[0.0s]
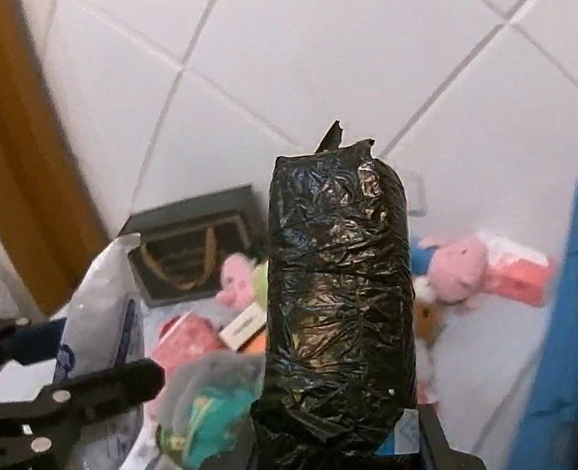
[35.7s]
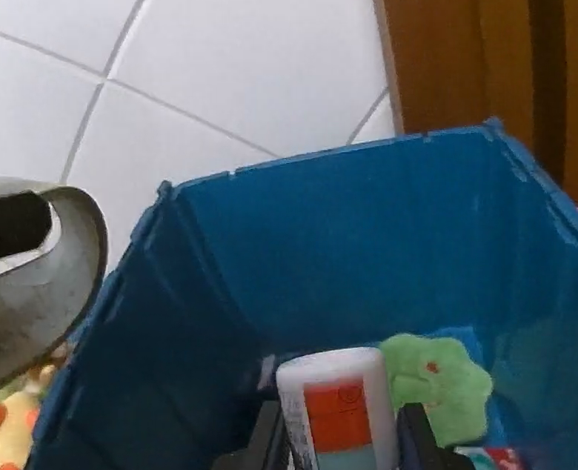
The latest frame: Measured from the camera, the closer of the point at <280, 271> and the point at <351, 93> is the point at <280, 271>.
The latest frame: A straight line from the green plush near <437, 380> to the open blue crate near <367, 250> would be 190 mm long.
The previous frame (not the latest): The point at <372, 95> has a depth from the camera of 606 mm.
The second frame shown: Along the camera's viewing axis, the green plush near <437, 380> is 541 mm out.
